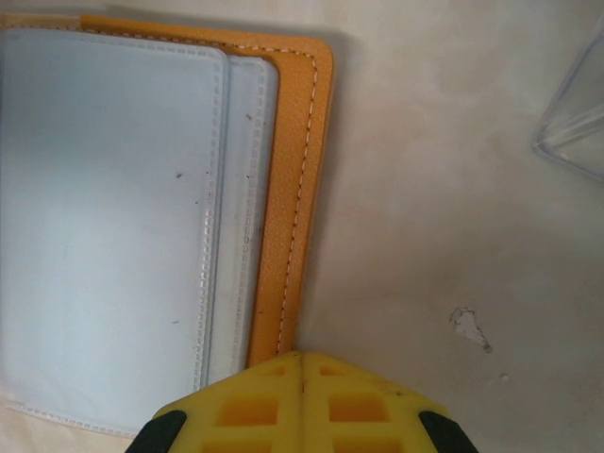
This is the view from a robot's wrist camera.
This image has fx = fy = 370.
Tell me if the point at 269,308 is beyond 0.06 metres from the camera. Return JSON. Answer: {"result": true}
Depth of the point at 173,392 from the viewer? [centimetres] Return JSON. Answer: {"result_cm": 9.0}
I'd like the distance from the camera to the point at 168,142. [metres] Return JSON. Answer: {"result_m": 0.077}
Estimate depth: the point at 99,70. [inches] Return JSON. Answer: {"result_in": 3.0}
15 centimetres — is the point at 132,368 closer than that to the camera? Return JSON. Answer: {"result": true}
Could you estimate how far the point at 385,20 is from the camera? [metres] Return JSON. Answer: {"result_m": 0.078}
